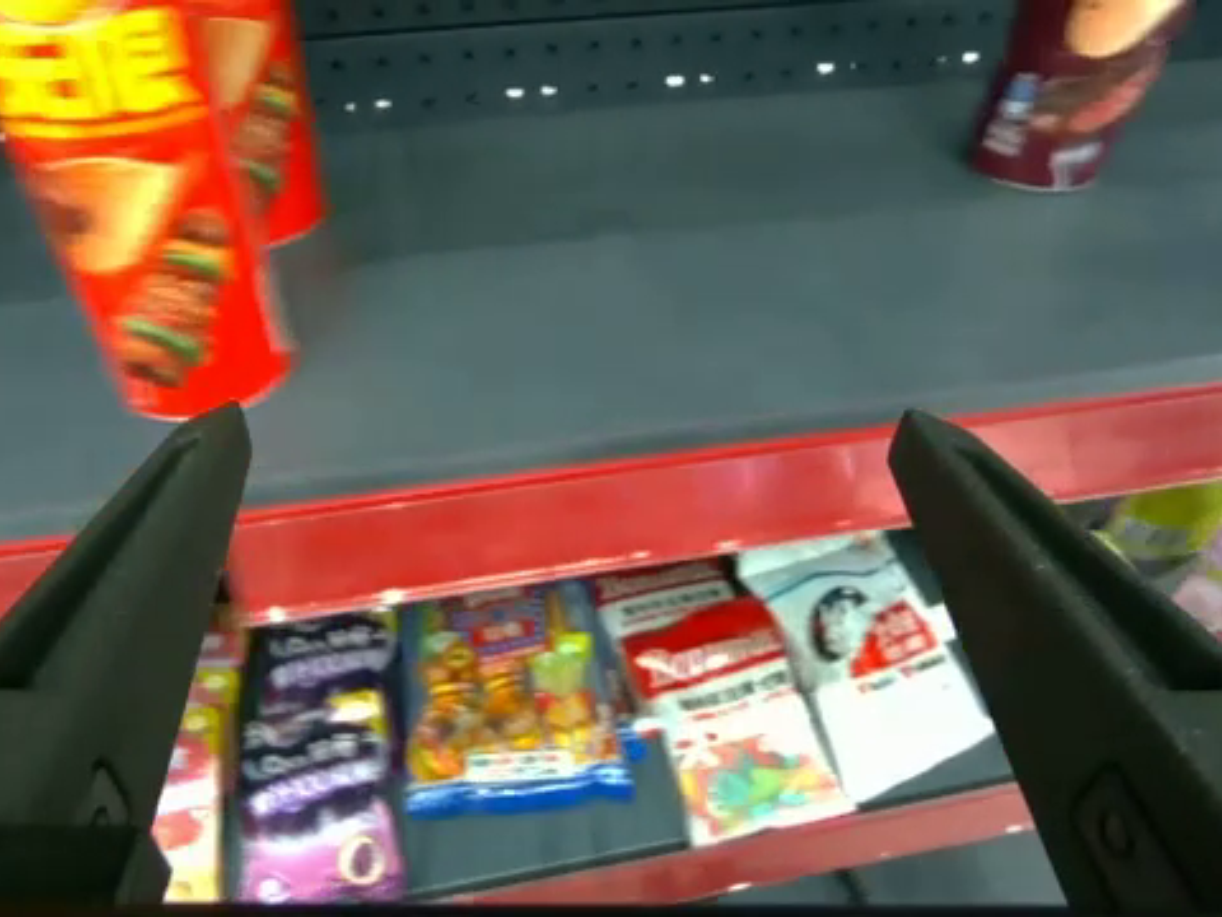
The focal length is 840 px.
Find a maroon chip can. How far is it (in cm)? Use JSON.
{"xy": [1088, 47], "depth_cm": 38.0}
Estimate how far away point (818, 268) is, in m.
0.377
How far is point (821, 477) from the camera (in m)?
0.300
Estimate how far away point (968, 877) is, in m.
0.969
